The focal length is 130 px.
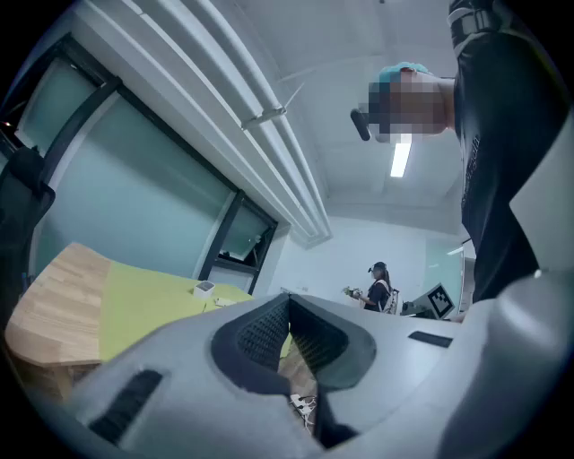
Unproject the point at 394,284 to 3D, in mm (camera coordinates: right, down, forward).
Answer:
(1899, 1017, 1931)

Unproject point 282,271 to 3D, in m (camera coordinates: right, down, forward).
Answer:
(-0.069, 0.733, 2.201)

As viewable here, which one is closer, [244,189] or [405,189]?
[244,189]

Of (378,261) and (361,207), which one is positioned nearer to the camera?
(378,261)

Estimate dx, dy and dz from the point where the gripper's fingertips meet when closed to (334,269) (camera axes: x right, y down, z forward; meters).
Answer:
(0.913, 0.770, 2.402)

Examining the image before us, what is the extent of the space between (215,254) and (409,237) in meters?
3.245

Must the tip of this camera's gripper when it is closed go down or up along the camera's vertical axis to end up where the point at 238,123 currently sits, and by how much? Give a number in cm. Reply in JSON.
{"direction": "up", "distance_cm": 90.8}

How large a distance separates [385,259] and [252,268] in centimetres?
235.4

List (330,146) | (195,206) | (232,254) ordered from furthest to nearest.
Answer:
(330,146) → (232,254) → (195,206)

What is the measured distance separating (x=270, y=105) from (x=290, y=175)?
72.1 cm

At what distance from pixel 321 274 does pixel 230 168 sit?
7.849 feet

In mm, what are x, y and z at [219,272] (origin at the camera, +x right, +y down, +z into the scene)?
(-831, 549, 1519)

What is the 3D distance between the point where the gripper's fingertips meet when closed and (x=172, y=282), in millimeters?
1002

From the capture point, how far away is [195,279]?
1.265 metres

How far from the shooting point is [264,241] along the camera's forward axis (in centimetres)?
222.8

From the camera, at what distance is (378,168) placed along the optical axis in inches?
86.35

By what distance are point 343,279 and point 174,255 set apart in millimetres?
2605

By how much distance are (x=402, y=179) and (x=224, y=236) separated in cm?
342.1

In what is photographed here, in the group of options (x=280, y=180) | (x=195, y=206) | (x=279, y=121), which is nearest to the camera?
(x=279, y=121)

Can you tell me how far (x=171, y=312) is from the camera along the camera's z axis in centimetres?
42.2

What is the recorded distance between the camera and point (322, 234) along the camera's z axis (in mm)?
2824

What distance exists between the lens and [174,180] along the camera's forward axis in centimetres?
98.0

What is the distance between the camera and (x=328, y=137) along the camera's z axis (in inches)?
80.20

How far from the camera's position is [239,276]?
181.7 cm

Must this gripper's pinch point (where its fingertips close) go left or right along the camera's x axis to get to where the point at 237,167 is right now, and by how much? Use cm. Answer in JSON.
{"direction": "left", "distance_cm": 47.7}

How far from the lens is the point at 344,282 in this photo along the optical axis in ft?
7.626

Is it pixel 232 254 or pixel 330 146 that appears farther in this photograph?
pixel 330 146
